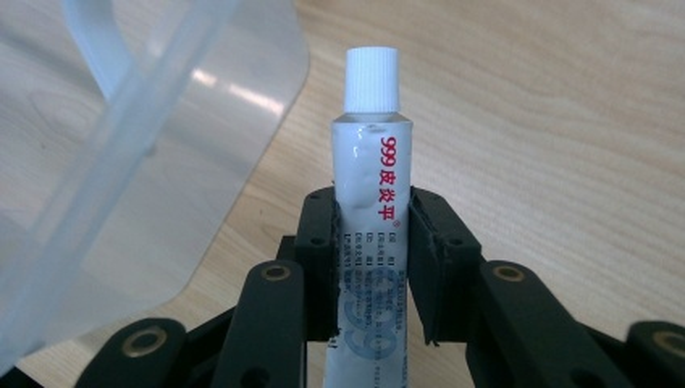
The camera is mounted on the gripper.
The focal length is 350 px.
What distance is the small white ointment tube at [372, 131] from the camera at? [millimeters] roughly 84 millimeters
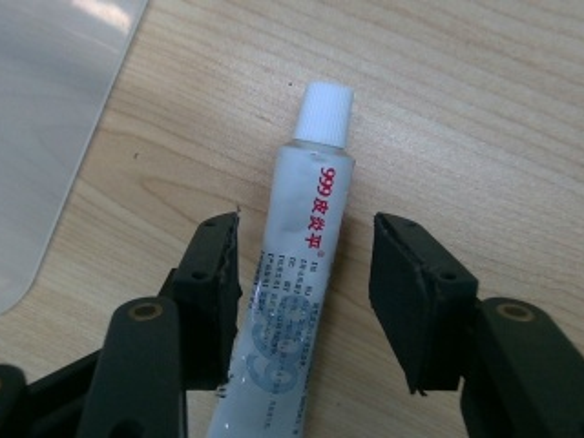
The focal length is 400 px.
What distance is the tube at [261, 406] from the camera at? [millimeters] roughly 114 millimeters
